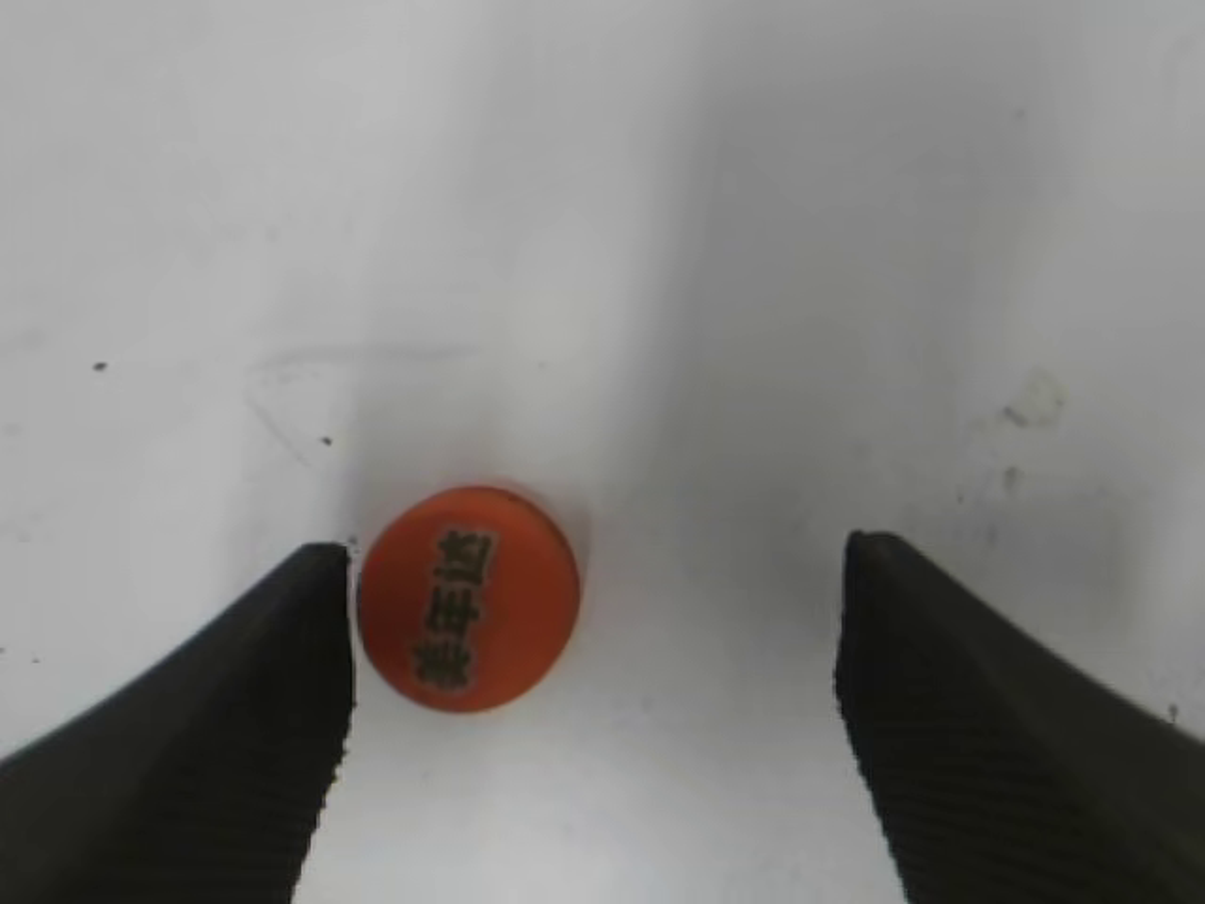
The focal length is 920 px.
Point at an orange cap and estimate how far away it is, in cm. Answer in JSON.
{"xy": [471, 588], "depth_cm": 12.0}
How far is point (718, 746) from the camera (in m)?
0.130
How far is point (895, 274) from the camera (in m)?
0.125
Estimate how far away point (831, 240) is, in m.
0.125
